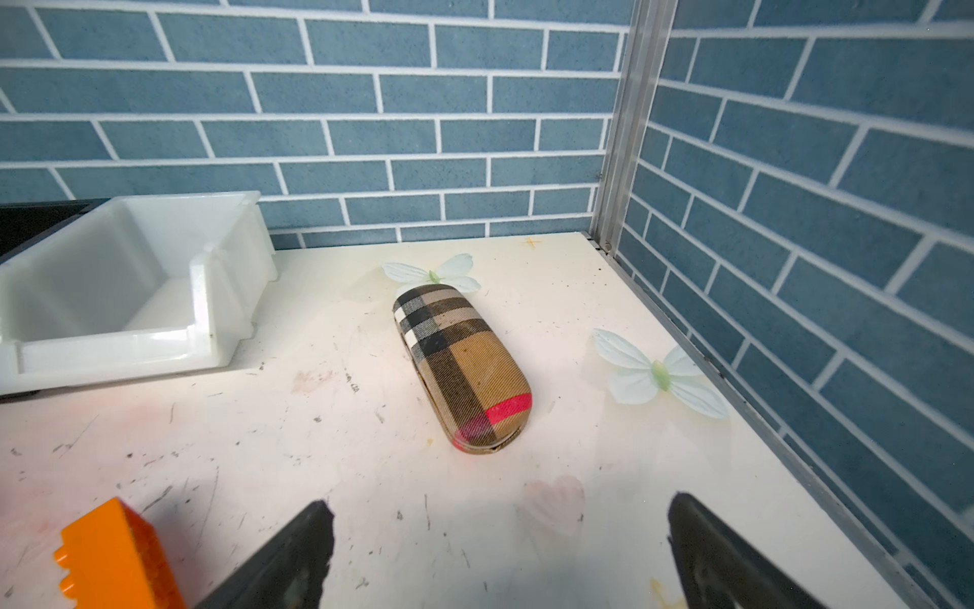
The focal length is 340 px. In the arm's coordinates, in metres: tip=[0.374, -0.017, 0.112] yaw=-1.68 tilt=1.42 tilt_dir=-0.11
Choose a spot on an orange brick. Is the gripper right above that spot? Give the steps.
Orange brick: pixel (115, 559)
Going straight down, the gripper lands: below the picture
Gap right in the picture ≈ -0.165 m
Gap up in the picture ≈ 0.015 m
Picture right, in the arm's axes = (cos(yaw), sin(yaw)) = (cos(-1.68), sin(-1.68)) = (-0.109, -0.994)
Picture up, in the arm's axes = (-sin(yaw), cos(yaw)) = (0.994, -0.109)
Move = gap right × picture right + gap up × picture up = -0.165 × (-0.109, -0.994) + 0.015 × (0.994, -0.109) = (0.033, 0.162) m
Target = tip + move = (0.374, -0.017) + (0.033, 0.162) = (0.407, 0.145) m
Distance to move = √(0.033² + 0.162²) = 0.165 m
Lined up (within 0.02 m)? 0.165 ≥ 0.02, so no
